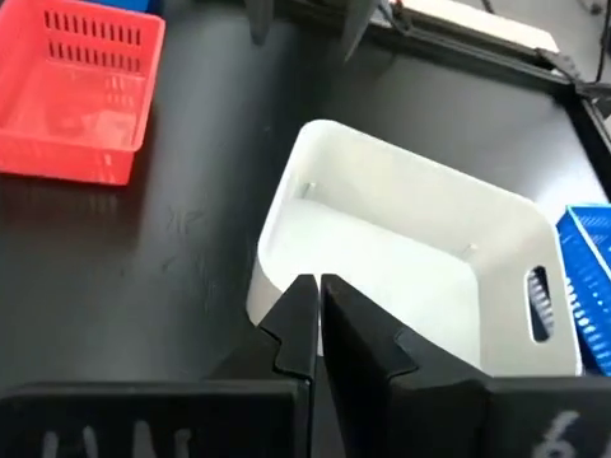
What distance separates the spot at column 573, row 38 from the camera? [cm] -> about 288.9 centimeters
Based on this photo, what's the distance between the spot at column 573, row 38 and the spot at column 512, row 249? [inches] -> about 130.8 inches
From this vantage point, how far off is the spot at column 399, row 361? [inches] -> about 2.5 inches
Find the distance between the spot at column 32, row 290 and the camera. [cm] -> about 24.8 centimeters
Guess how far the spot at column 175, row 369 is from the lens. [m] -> about 0.249 meters
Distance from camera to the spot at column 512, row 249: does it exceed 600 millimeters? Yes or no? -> no
